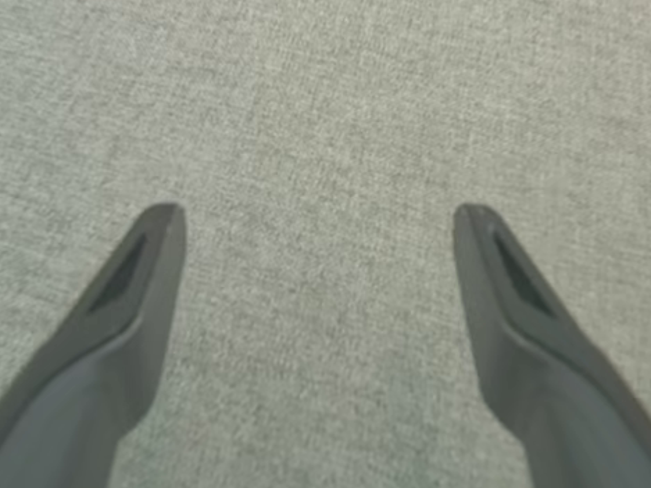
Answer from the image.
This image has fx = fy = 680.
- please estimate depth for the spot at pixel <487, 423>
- Depth: 5.3 inches.
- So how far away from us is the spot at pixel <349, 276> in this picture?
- Its depth is about 5.6 inches.
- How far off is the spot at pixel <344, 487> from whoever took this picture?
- Depth: 5.0 inches.
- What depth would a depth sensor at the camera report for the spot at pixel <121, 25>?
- Roughly 6.6 inches.
